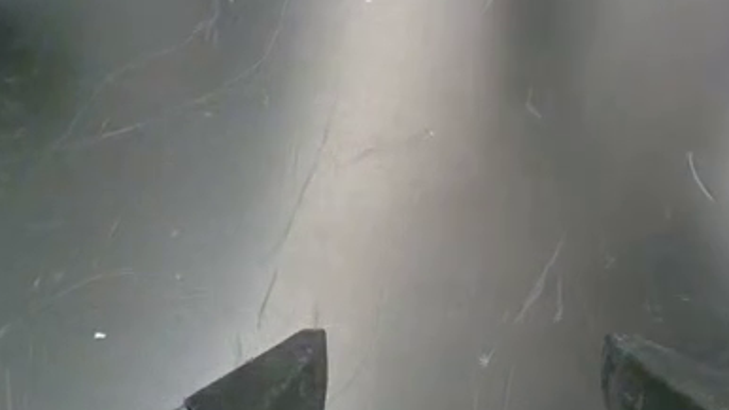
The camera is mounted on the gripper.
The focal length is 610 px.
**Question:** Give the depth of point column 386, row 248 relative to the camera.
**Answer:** around 239 mm

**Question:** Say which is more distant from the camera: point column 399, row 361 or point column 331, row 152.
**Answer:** point column 331, row 152

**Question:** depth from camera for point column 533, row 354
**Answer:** around 213 mm

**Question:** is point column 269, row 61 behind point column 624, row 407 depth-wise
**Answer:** yes

